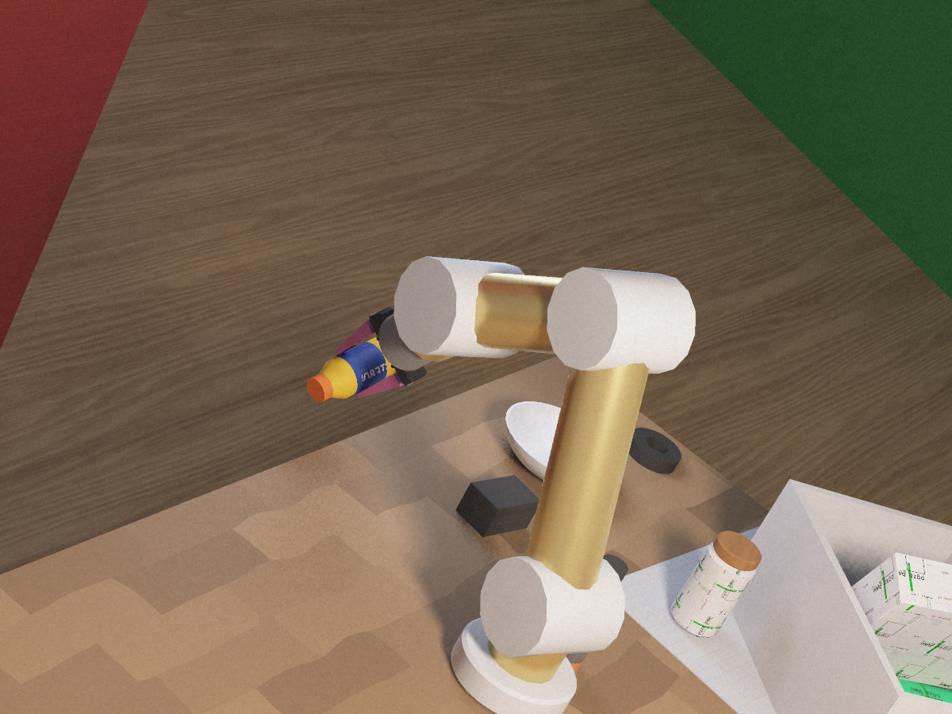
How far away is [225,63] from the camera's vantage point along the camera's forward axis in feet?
17.939

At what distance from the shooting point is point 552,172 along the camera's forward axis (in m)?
5.805

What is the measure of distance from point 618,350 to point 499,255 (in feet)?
9.739

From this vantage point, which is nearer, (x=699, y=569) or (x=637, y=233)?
(x=699, y=569)

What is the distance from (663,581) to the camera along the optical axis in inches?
109.68

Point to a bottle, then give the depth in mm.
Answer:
[351, 372], 2658 mm

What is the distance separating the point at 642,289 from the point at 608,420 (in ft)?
0.440

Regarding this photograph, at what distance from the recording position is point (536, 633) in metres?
2.357

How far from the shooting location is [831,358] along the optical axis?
5.617 metres

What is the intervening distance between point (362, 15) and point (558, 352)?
388.6 cm

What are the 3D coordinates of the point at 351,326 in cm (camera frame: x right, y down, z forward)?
(-24.6, -6.1, 467.3)

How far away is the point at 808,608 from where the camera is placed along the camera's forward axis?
2.650m

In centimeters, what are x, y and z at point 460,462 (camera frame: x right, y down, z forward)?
(-1.8, 12.6, 280.6)

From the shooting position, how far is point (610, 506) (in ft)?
7.796

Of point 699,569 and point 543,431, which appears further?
point 543,431

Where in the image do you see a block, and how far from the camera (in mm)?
[498,505], 2676 mm

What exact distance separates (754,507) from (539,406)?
33.1 centimetres

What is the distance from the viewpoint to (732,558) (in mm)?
2659

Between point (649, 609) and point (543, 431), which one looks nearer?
point (649, 609)
